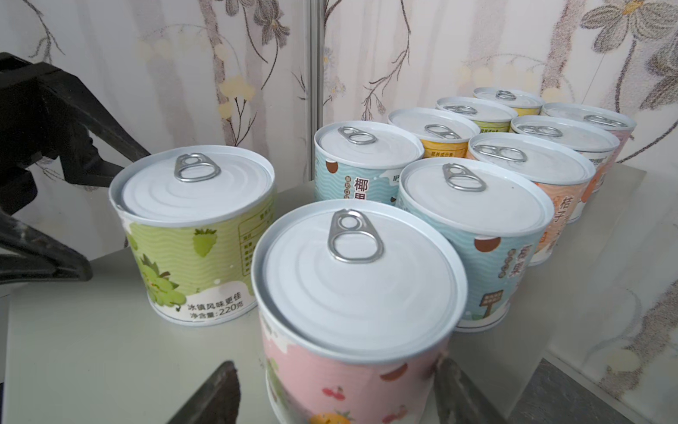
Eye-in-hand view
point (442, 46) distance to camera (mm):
559
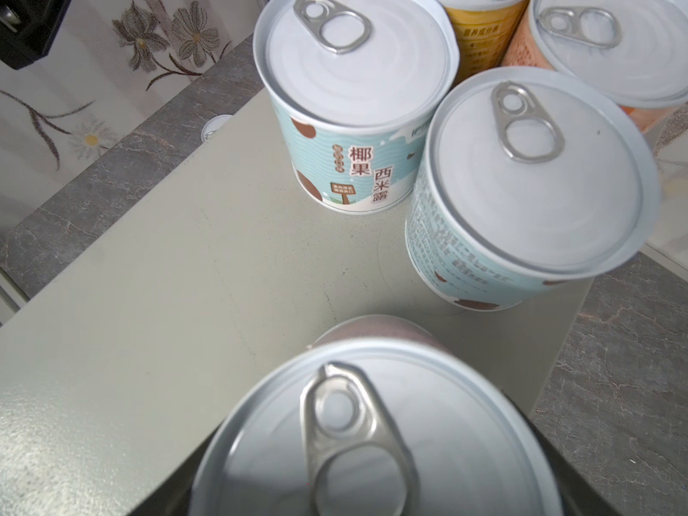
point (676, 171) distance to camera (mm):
396
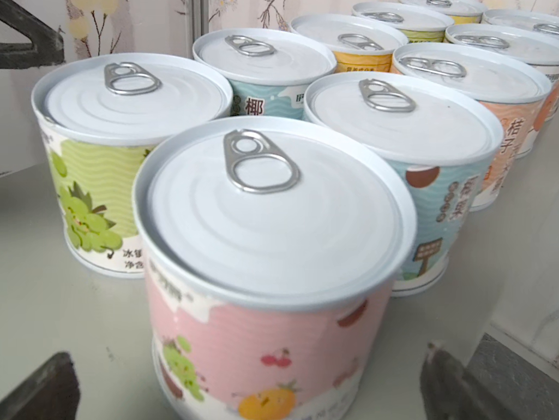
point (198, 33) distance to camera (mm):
794
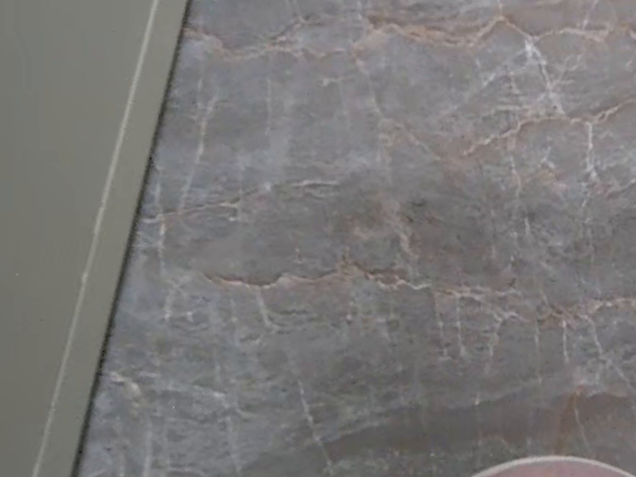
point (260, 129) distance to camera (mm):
161
